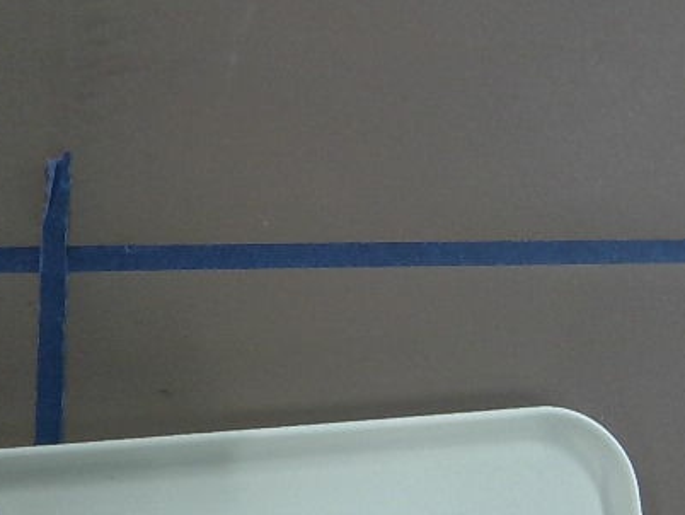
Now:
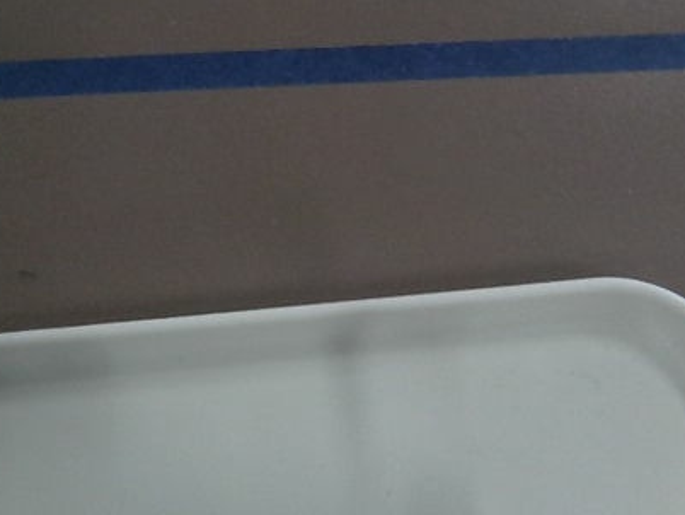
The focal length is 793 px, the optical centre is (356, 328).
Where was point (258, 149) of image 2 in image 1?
[321, 310]
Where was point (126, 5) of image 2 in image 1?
[234, 209]
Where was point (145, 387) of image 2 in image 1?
[246, 471]
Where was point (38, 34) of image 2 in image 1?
[174, 227]
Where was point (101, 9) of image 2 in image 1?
[217, 211]
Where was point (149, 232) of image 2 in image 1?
[248, 365]
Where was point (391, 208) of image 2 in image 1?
[408, 352]
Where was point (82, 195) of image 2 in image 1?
[203, 338]
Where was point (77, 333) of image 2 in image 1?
[208, 436]
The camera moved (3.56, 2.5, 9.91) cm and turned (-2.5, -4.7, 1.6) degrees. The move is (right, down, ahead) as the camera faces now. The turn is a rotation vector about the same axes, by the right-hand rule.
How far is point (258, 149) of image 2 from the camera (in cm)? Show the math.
Match in image 1: (321, 310)
Lens distortion: small
With the camera's turn undone = (321, 310) rotated by (2.5, 4.7, -1.6) degrees = (385, 275)
Disparity in x = 385 - 258 = 127 px
Pixels from centre = 385 - 356 = 29 px
Depth = (focal length * move right - pixels from centre * move ahead) / disparity = (793 * 3.56 - 29 * 9.91) / 127 = (2823.08 - 287.39) / 127 = 2535.69 / 127 = 20.0 cm
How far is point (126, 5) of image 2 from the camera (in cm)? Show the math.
Match in image 1: (234, 209)
Lens distortion: small
With the camera's turn undone = (234, 209) rotated by (2.5, 4.7, -1.6) degrees = (296, 177)
Disparity in y = 177 - 5 = 172 px
Pixels from centre = 177 - 328 = -151 px
Depth = (focal length * move down - pixels from centre * move ahead) / disparity = (793 * 2.5 - (-151) * 9.91) / 172 = (1982.5 - (-1496.41)) / 172 = 3478.91 / 172 = 20.2 cm
